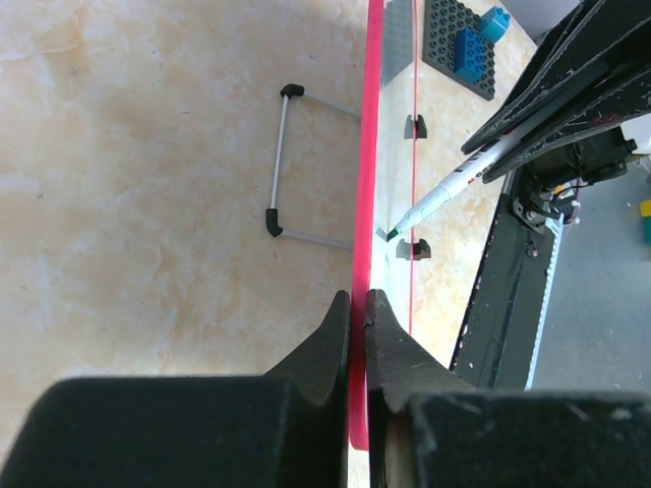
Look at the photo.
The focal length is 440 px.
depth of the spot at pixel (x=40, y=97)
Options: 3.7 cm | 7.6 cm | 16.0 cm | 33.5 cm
33.5 cm

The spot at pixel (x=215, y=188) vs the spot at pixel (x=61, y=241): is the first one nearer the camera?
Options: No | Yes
No

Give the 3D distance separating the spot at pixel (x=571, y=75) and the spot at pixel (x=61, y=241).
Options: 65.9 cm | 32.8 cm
32.8 cm

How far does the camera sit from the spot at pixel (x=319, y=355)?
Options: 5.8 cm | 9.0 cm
9.0 cm

